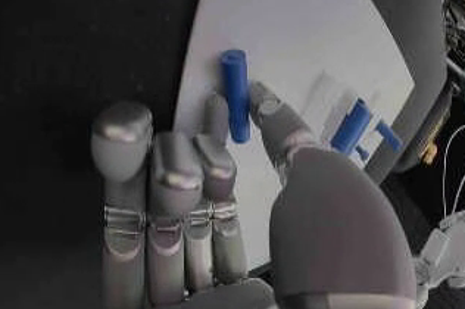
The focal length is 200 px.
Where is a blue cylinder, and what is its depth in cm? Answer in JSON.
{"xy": [233, 64], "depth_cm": 10.0}
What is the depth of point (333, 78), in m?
0.159
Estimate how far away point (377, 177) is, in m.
0.532
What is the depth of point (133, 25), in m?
0.080
